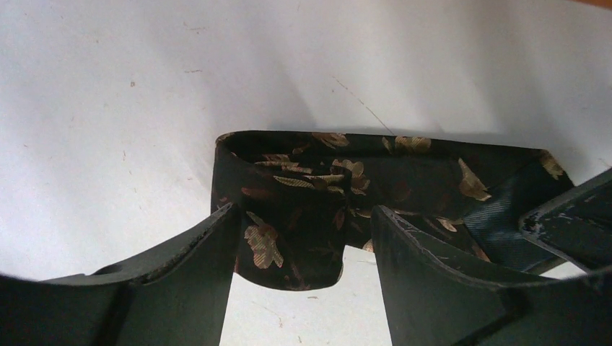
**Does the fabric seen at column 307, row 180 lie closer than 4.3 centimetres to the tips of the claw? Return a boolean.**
true

